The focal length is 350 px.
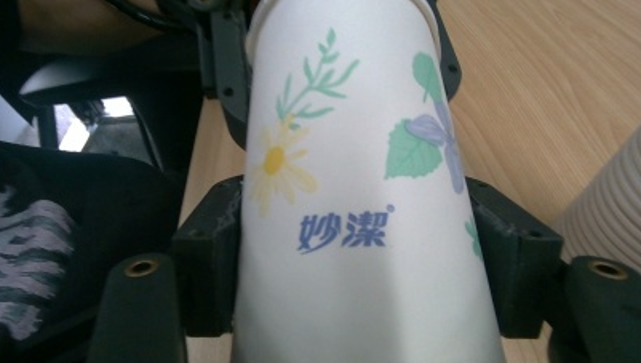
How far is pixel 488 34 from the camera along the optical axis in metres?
0.38

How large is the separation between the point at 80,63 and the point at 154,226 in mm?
274

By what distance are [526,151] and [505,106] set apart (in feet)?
0.18

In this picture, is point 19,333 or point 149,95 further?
point 149,95

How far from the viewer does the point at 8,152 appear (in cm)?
31.0

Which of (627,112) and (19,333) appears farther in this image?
(627,112)

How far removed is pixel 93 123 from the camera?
1.29 meters

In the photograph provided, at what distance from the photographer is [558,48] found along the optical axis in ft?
1.15

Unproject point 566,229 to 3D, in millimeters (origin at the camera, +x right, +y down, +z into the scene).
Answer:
(133, 26, 188)

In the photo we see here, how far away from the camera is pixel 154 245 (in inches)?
10.36

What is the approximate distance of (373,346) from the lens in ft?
0.17

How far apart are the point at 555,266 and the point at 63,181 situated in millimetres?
377

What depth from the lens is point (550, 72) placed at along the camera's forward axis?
32.5cm

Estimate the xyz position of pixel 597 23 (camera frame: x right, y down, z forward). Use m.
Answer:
(0.304, -0.174, 0.381)

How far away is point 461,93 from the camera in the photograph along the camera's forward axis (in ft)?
1.02

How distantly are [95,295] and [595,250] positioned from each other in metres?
0.29

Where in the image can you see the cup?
[355,195]

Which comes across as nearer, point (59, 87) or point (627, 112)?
point (627, 112)
